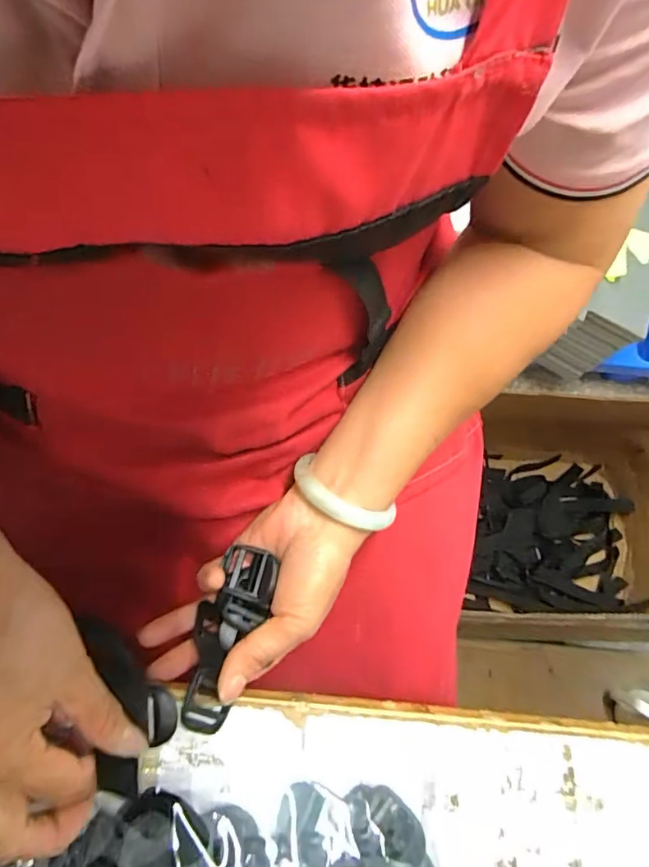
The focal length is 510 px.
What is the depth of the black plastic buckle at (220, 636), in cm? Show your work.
Edge pixels: (262, 549), (186, 729)
Physical size ~ 11.7 cm
Size in the image = sqrt((262 - 186)**2 + (729 - 549)**2) = 195 px
Distance = focal length * physical size / size in the image = 510 * 11.7 / 195 = 30.6 cm
